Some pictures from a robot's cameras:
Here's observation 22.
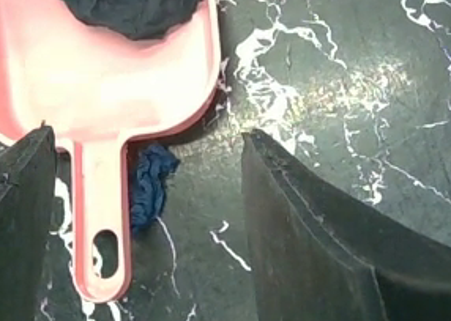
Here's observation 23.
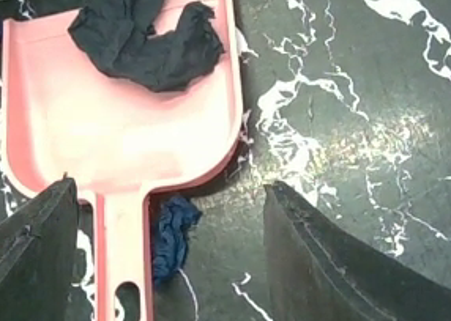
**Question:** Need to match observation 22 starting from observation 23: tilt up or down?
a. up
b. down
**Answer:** b

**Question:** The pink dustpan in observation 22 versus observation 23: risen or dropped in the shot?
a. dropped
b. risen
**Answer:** b

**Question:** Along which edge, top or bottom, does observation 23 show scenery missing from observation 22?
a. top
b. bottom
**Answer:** a

